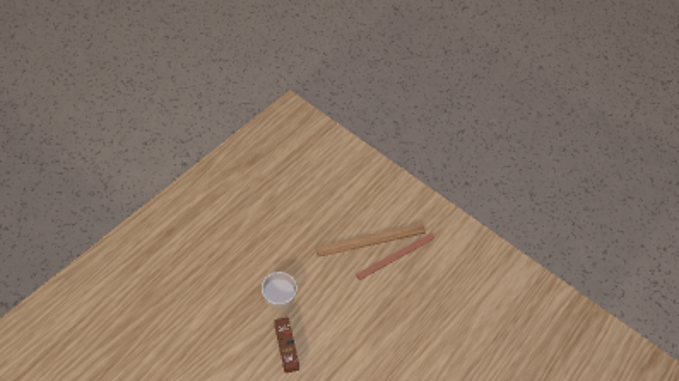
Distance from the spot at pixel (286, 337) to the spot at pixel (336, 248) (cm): 14
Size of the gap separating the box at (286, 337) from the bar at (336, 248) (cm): 10
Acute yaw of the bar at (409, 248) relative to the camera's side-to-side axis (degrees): 33
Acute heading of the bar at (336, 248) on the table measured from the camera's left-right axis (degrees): 17
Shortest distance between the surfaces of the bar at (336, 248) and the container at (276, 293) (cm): 5
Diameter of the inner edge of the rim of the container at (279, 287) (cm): 4
